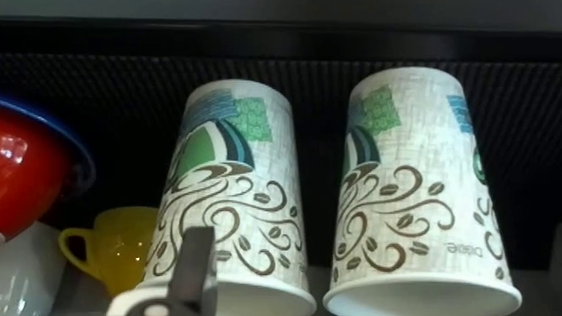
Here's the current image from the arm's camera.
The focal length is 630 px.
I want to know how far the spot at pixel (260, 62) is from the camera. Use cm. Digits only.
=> 31
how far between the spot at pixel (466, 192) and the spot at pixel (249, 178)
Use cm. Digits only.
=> 10
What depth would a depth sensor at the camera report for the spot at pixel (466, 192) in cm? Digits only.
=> 27
